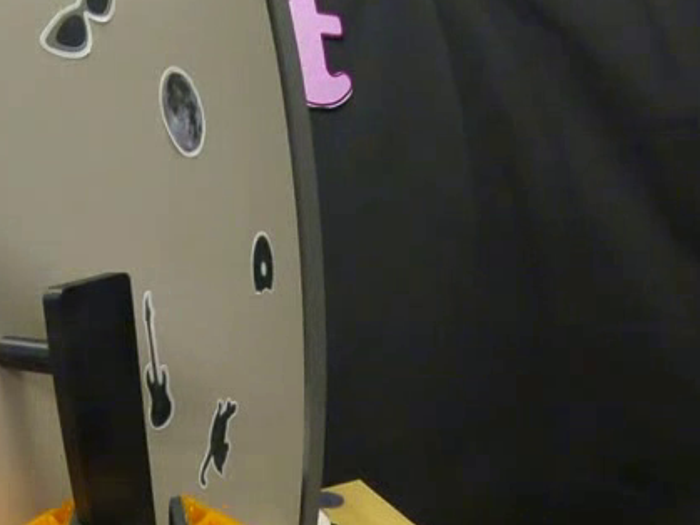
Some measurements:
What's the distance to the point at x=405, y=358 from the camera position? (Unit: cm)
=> 102.4 cm.
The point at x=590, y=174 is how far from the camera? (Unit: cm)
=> 91.9 cm.
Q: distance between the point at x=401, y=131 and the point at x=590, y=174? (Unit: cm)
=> 37.0 cm.
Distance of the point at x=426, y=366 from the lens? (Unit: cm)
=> 104.5 cm.
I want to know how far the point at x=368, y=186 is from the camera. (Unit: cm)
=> 97.7 cm.
